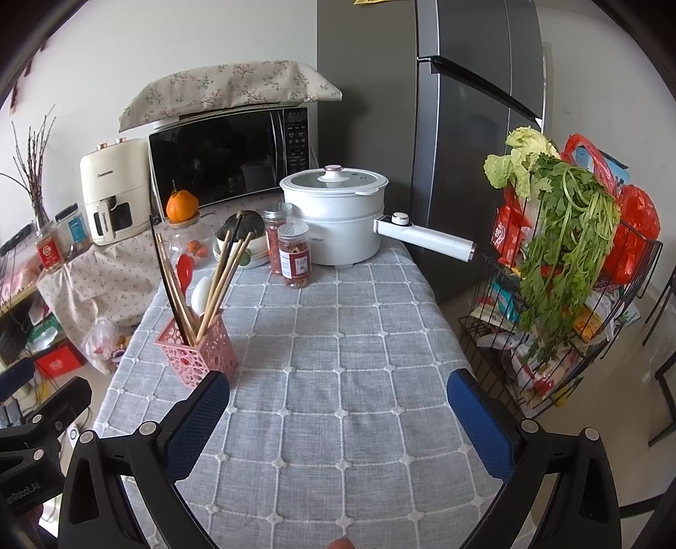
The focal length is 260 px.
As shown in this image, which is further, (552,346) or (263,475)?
(552,346)

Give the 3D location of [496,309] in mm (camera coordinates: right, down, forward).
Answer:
(306, 24, 445)

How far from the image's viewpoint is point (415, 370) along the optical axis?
0.35 meters

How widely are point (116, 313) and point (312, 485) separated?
0.74 metres

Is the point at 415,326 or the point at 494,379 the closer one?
the point at 415,326

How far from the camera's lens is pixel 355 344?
0.39m

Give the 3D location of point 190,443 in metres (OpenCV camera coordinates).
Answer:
(-0.052, 0.051, 0.069)

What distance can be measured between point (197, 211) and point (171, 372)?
1.261ft

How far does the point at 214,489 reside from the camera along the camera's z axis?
207 millimetres

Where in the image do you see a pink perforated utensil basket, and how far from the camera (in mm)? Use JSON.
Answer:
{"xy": [197, 355], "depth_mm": 265}

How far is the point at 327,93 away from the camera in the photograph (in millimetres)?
538

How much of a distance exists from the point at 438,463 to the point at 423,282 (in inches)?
14.50

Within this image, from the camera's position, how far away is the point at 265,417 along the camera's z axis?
29.2 centimetres

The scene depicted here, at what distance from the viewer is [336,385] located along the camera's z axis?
0.34 meters

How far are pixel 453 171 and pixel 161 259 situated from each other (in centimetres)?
67.3

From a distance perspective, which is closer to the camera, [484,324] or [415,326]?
[415,326]

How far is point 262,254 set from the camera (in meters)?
0.54

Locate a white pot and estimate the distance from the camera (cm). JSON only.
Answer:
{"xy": [338, 211], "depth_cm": 46.9}

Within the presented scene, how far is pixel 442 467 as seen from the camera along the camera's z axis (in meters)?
0.23
